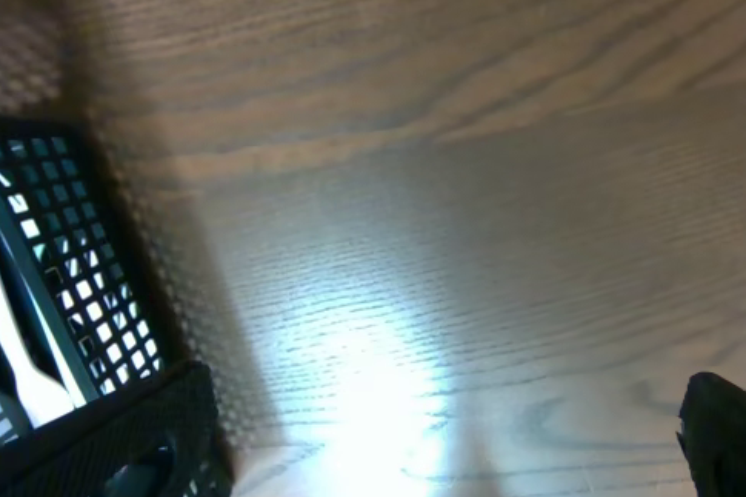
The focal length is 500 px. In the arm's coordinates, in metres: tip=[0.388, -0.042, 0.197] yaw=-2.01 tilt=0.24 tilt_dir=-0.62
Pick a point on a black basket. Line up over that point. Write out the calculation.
Black basket: pixel (28, 177)
Where the gripper would land: (429, 214)
Gap right in the image ≈ -0.192 m
Gap up in the image ≈ 0.028 m
Image right, in the arm's axes = (cos(yaw), sin(yaw)) = (cos(-2.01), sin(-2.01)) = (-0.425, -0.905)
Image up, in the arm's axes = (-sin(yaw), cos(yaw)) = (0.905, -0.425)
Move = gap right × image right + gap up × image up = -0.192 × (-0.425, -0.905) + 0.028 × (0.905, -0.425) = (0.107, 0.162) m
New position = tip + move = (0.388, -0.042) + (0.107, 0.162) = (0.495, 0.120) m
Length of the move = √(0.107² + 0.162²) = 0.194 m
Lined up to begin with (within 0.02 m)? 0.194 ≥ 0.02, so no
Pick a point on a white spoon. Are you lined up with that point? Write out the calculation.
White spoon: pixel (42, 394)
Where the gripper would land: (429, 214)
Gap right in the image ≈ -0.243 m
Gap up in the image ≈ -0.112 m
Image right, in the arm's axes = (cos(yaw), sin(yaw)) = (cos(-2.01), sin(-2.01)) = (-0.425, -0.905)
Image up, in the arm's axes = (-sin(yaw), cos(yaw)) = (0.905, -0.425)
Move = gap right × image right + gap up × image up = -0.243 × (-0.425, -0.905) + (-0.112) × (0.905, -0.425) = (0.002, 0.268) m
New position = tip + move = (0.388, -0.042) + (0.002, 0.268) = (0.390, 0.226) m
Length of the move = √(0.002² + 0.268²) = 0.268 m
Lined up (within 0.02 m)? 0.268 ≥ 0.02, so no
